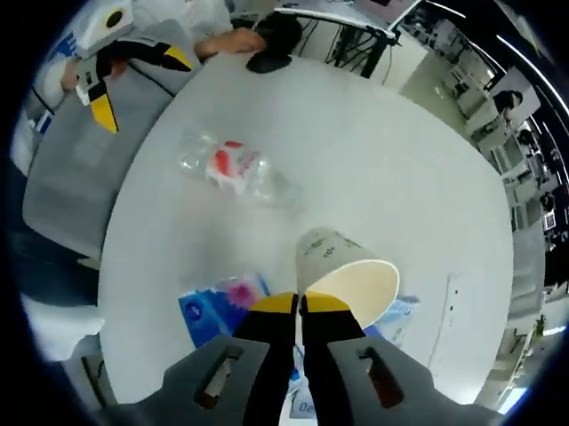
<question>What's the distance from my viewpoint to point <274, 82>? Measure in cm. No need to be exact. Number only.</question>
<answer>31</answer>
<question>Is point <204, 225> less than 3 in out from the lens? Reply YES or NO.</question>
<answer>NO.</answer>
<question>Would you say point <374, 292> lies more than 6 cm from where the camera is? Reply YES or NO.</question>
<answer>YES.</answer>
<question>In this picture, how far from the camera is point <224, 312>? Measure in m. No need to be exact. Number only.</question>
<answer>0.16</answer>
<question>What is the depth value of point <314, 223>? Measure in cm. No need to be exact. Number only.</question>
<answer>23</answer>
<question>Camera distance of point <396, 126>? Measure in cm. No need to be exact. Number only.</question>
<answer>33</answer>
